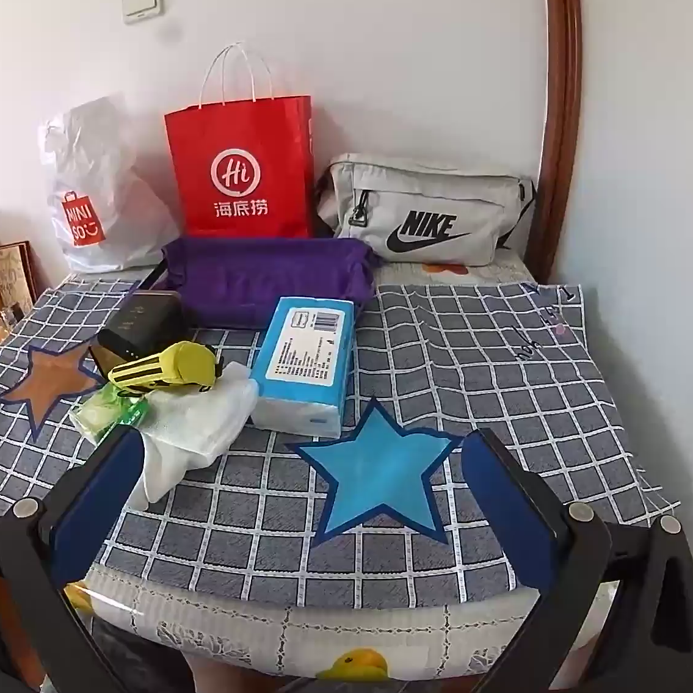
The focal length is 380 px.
[request] Suppose someone pokes the purple fabric at (228, 281) so it slides left in the picture; does it go toward the centre or away from the centre of the frame?
[reply] away from the centre
[request] Measuring x from the photo's centre, increasing to the left, is the white cloth at (188, 427)'s horizontal error positive or negative?
[reply] positive
